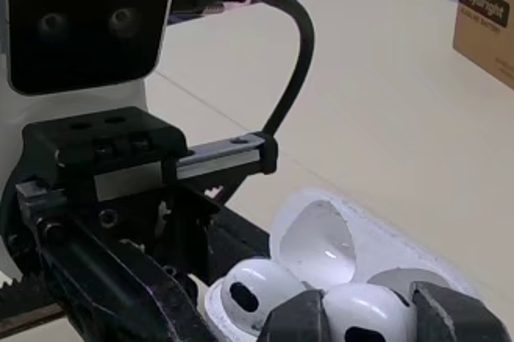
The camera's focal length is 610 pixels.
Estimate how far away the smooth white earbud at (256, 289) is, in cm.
12.5
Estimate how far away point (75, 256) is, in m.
0.149
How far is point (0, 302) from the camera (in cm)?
18.5
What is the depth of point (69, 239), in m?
0.155
